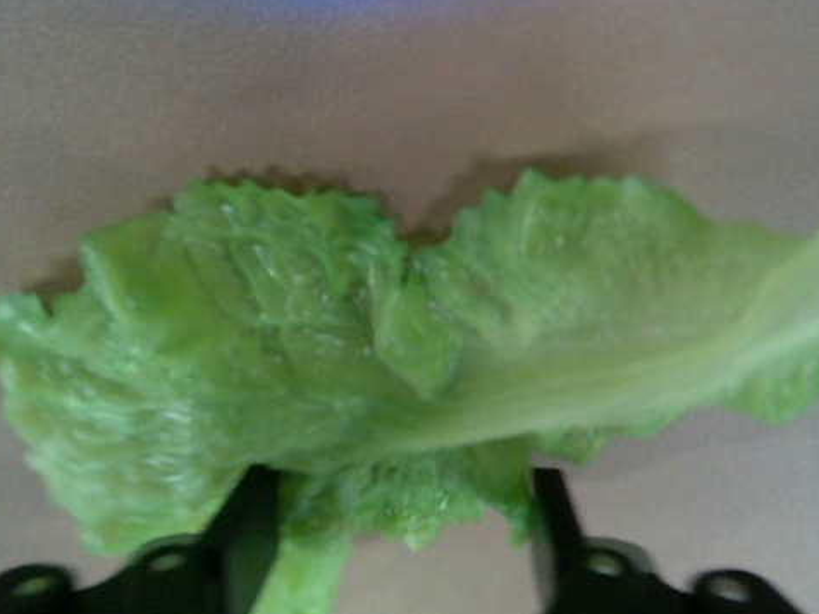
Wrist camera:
[request] left or right for the green lettuce leaf seen at (248, 324)
[A] left
[B] right
[reply] A
